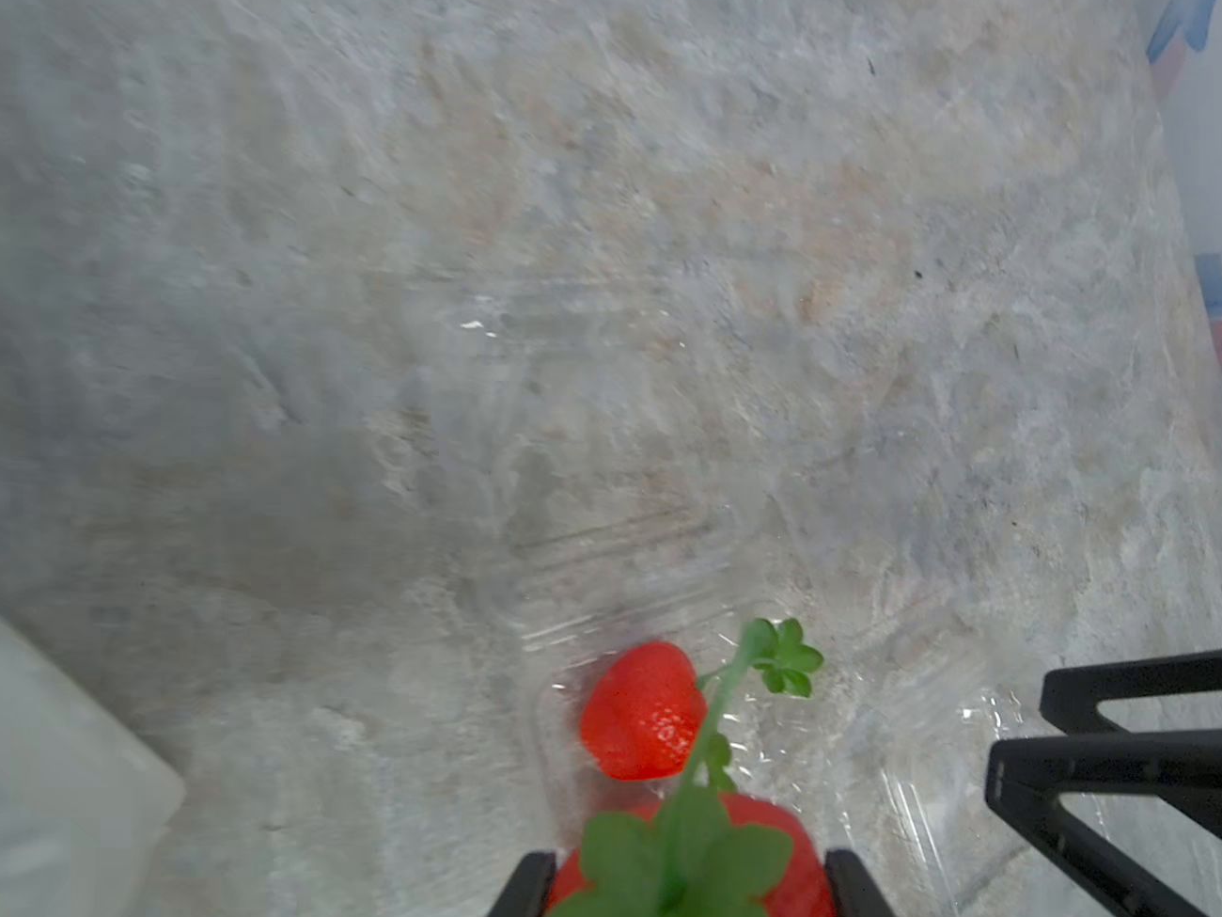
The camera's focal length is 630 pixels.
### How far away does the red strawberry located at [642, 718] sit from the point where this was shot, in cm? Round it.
The depth is 19 centimeters.

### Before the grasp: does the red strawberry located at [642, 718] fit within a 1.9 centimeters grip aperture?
No.

